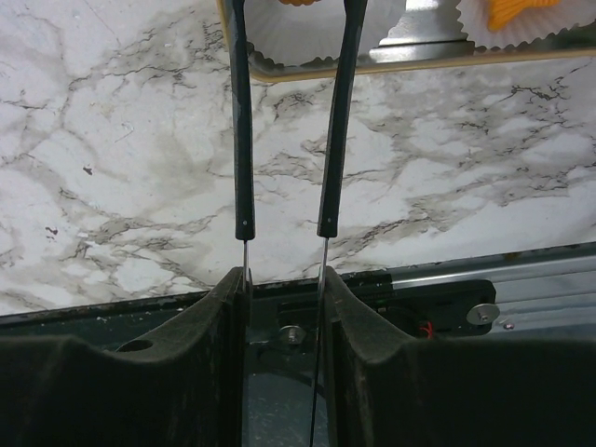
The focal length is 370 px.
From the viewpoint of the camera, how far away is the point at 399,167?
257 millimetres

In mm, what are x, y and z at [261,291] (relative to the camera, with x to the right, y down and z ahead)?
(-37, 62, 344)

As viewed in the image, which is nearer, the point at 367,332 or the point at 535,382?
the point at 535,382

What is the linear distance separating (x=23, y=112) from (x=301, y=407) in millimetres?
428

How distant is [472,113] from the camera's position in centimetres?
23.2

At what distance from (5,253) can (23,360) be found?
1.242 ft

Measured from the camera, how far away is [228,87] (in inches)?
8.93

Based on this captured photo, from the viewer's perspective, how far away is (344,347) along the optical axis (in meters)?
0.07

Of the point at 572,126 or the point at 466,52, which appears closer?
the point at 466,52

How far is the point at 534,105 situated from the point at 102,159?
0.962 ft

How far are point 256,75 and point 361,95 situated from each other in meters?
0.08

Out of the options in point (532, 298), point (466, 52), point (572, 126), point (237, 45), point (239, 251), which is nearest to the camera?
point (237, 45)

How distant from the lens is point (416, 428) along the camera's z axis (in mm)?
33

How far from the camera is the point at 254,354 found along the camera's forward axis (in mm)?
390

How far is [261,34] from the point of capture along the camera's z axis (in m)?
0.18

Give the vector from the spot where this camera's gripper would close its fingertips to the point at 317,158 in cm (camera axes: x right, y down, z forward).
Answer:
(1.7, -6.7, 10.7)

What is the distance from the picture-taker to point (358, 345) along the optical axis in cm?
6.8

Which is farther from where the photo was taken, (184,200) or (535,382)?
(184,200)

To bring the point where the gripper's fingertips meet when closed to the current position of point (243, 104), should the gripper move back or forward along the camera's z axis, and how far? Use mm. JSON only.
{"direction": "back", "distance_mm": 34}

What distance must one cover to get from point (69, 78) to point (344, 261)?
0.779 feet

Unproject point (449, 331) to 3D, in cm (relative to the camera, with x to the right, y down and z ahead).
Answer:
(14.7, 10.5, 35.9)

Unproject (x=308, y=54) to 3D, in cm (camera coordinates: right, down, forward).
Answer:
(0.4, -8.8, 18.6)

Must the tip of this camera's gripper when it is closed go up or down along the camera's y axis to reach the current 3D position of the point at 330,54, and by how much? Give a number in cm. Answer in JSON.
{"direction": "up", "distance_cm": 10.7}

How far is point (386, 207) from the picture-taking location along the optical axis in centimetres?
27.9

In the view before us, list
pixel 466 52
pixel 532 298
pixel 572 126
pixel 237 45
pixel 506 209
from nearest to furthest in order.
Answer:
pixel 237 45
pixel 466 52
pixel 572 126
pixel 506 209
pixel 532 298

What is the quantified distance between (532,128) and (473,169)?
0.141 ft

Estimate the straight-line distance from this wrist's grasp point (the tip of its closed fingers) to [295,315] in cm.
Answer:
21.4
